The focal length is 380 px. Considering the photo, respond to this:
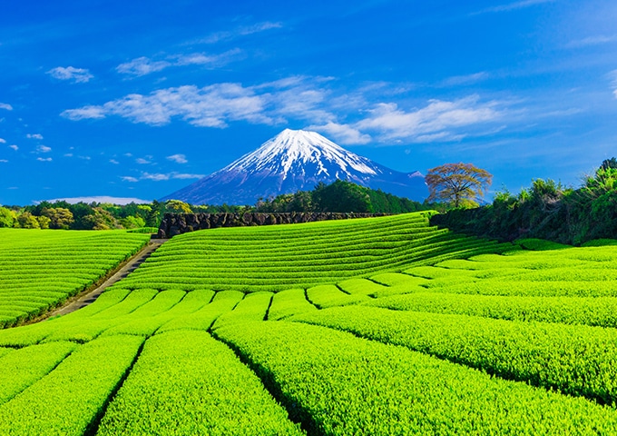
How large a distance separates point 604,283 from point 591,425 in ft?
17.6

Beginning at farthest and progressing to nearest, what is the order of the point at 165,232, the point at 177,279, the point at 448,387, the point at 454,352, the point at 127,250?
the point at 165,232 → the point at 127,250 → the point at 177,279 → the point at 454,352 → the point at 448,387

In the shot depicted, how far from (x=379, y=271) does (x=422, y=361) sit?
1563 centimetres

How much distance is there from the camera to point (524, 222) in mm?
20562

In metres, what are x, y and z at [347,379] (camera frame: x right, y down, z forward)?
(0.54, 2.26, 5.35)

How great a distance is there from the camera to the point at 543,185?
66.1 feet

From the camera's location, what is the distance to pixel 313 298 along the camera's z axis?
15641mm

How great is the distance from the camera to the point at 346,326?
26.4 feet

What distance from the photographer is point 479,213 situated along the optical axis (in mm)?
24500

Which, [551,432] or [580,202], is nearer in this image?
[551,432]

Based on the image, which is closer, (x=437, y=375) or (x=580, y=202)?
(x=437, y=375)

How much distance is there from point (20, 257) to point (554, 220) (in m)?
36.9

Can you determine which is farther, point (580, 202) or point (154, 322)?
point (580, 202)

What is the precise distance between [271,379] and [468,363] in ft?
9.68

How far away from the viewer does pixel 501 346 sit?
5.69m

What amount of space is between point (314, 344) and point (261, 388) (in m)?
1.45

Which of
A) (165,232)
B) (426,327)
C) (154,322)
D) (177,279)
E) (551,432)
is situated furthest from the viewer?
(165,232)

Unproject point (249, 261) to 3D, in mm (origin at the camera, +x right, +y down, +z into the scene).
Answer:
(-4201, 3046, 27016)

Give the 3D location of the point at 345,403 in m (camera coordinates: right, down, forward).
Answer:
(0.46, 2.30, 4.73)

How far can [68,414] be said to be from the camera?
5680mm

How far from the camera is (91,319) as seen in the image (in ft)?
53.2

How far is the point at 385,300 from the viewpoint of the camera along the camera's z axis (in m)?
10.4

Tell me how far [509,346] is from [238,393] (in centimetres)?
406
